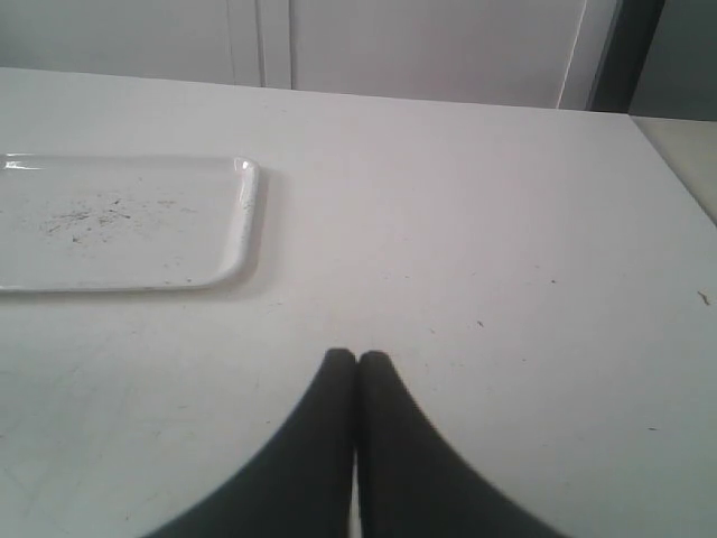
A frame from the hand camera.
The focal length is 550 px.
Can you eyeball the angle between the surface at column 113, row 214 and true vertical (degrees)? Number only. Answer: 90
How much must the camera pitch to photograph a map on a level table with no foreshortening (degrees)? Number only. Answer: 52
